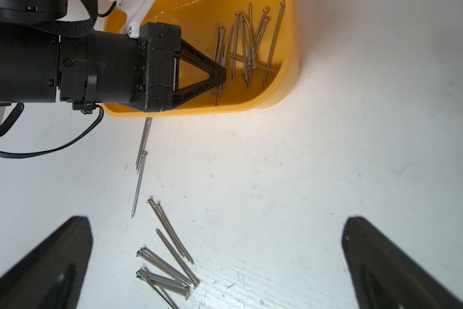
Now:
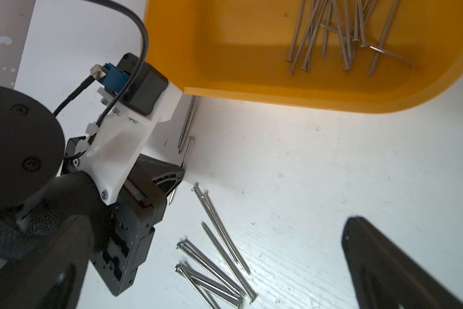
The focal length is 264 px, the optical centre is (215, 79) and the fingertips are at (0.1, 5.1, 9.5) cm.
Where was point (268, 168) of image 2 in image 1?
[202, 172]
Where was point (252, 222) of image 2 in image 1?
[193, 219]
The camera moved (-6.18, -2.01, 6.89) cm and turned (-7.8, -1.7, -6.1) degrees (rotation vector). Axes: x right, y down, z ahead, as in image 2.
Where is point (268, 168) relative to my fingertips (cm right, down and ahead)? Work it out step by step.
Match in image 1: (202, 172)
Lens distortion: small
With the camera's turn undone = (202, 172) rotated by (7.8, 1.7, 6.1) degrees = (203, 132)
Shift in x = 203 − 268 = -65 px
Pixels from centre = 203 − 215 = -12 px
Depth = (focal length × move right − pixels from centre × move ahead) ÷ shift = (264 × (-6.18) − (-12) × 6.89) ÷ (-65) = (-1631.52 − (-82.68)) ÷ (-65) = -1548.84 ÷ (-65) = 23.8 cm
Right of the camera ≈ 4.8 cm
Down from the camera ≈ 7.5 cm
Offset = (right, down, depth) − fingertips = (4.8, 7.5, 23.8) − (0.1, 5.1, 9.5) = (4.7, 2.4, 14.3) cm
Between the fingers? no
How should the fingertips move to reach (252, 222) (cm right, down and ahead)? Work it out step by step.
Match in image 1: (193, 219)
Lens distortion: small
With the camera's turn undone = (193, 219) rotated by (7.8, 1.7, 6.1) degrees = (190, 173)
Shift in x = 190 − 252 = -62 px
Pixels from centre = 190 − 215 = -25 px
Depth = (focal length × move right − pixels from centre × move ahead) ÷ shift = (264 × (-6.18) − (-25) × 6.89) ÷ (-62) = (-1631.52 − (-172.25)) ÷ (-62) = -1459.27 ÷ (-62) = 23.5 cm
Right of the camera ≈ 3.4 cm
Down from the camera ≈ 11.9 cm
Offset = (right, down, depth) − fingertips = (3.4, 11.9, 23.5) − (0.1, 5.1, 9.5) = (3.3, 6.8, 14.0) cm
Between the fingers? no
